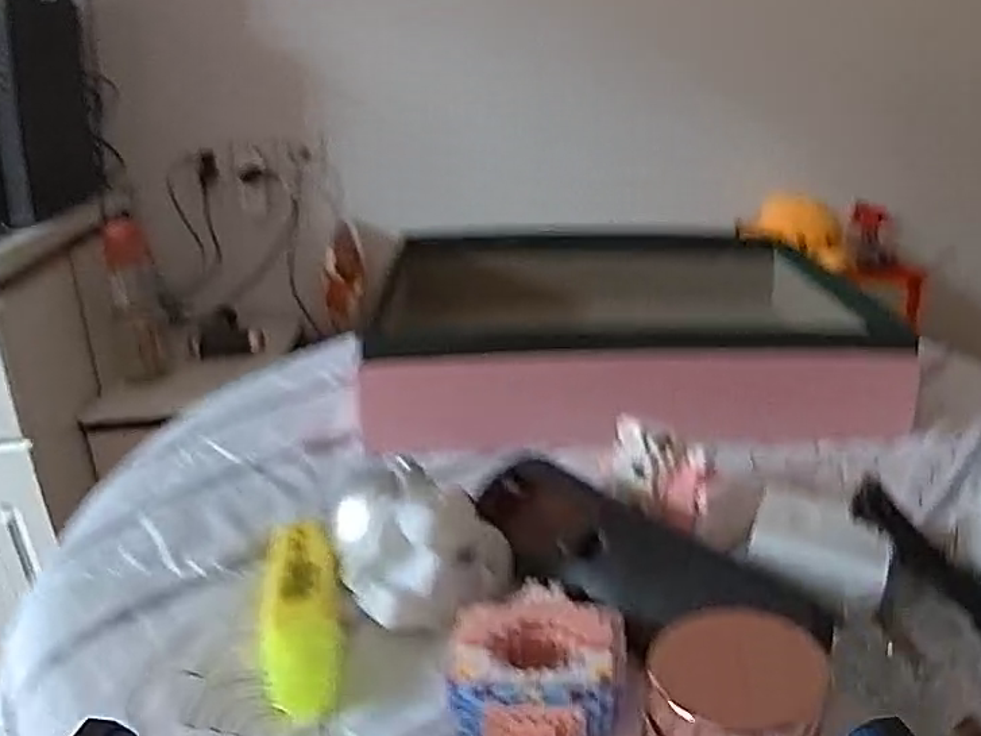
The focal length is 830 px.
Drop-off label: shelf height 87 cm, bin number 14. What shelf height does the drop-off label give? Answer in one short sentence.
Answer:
The label gives a shelf height of 87 cm.
Tell me the distance from the viewpoint to the rose-gold tin at pixel 730,735. I need it in centimetres.
Answer:
about 17.1cm
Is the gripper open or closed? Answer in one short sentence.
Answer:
The gripper looks open, with its tips far apart at the bottom of the view.
check: width of the yellow toy at pixel 301,617 < 4.1cm?
Answer:
yes
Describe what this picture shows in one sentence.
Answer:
A blurry view of a round table with a shiny cover, holding an open pink box with a dark rim and an assortment of small items, with a plain wall behind it.
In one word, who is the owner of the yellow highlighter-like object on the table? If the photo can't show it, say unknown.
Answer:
Unknown
